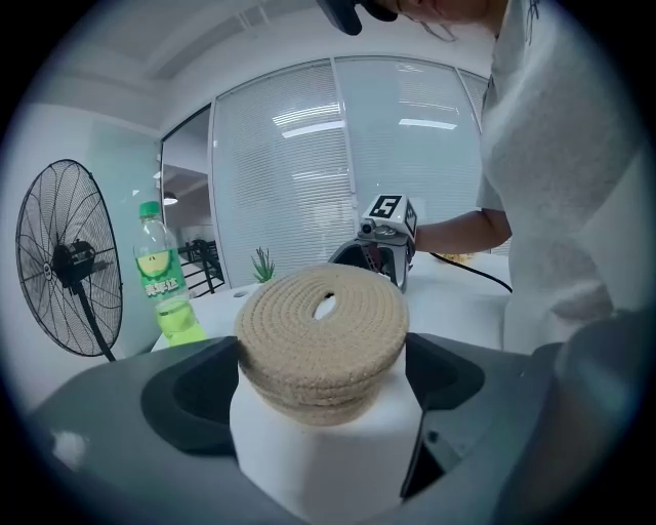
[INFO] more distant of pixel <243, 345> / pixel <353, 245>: pixel <353, 245>
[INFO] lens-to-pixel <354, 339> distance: 96 millimeters
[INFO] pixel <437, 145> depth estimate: 801 millimeters
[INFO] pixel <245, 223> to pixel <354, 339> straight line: 1259 millimeters
